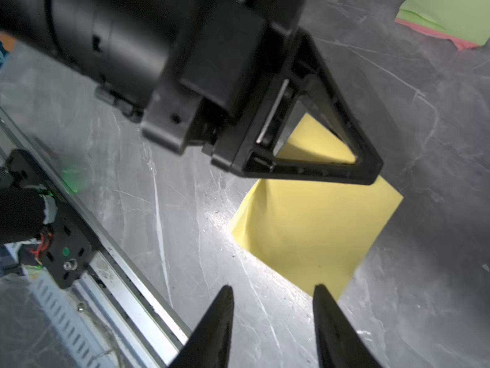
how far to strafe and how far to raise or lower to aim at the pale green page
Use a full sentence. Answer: Before approaching the pale green page, the arm must first move 17.1 centimetres right and 12.4 centimetres up.
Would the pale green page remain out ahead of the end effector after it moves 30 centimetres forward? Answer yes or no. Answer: No
